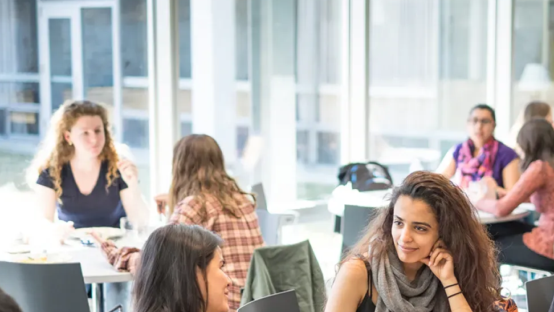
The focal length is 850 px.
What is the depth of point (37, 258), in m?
4.039
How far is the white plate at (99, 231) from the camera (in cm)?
461.7
